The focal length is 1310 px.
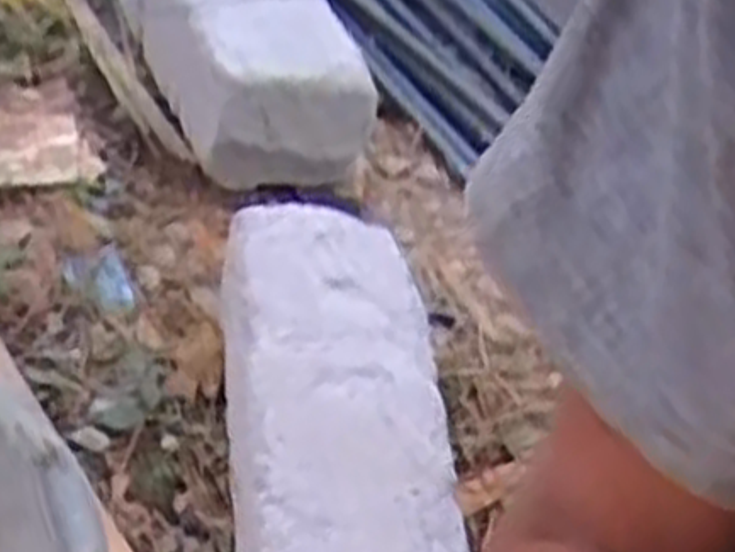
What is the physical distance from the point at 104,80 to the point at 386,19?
251mm

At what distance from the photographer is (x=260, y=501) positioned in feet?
2.023

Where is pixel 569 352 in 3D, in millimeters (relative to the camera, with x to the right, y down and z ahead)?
(52, 20, 351)

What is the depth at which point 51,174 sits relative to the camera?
34.05 inches

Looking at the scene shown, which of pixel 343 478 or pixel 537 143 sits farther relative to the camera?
pixel 343 478

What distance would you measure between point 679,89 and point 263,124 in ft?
1.617

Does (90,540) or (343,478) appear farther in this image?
(343,478)

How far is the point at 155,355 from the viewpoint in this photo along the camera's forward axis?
769 mm

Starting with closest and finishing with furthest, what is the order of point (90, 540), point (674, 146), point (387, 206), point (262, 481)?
point (674, 146), point (90, 540), point (262, 481), point (387, 206)

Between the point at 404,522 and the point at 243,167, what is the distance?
0.312 meters

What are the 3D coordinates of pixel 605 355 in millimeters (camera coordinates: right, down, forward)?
(60, 20, 345)

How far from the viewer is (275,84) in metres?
0.803

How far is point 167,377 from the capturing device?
0.760 meters

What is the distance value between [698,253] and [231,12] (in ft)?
1.806

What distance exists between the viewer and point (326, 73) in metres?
0.812

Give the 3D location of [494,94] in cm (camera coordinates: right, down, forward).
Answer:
(9.7, -13.9, 102.1)

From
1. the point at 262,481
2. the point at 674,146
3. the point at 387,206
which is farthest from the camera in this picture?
the point at 387,206

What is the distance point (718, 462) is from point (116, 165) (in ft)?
2.055

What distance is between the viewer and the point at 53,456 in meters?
0.537

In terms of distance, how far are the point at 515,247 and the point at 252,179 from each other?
52.6 cm

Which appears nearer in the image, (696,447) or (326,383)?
(696,447)

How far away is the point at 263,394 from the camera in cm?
65.9

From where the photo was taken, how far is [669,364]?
0.332 m
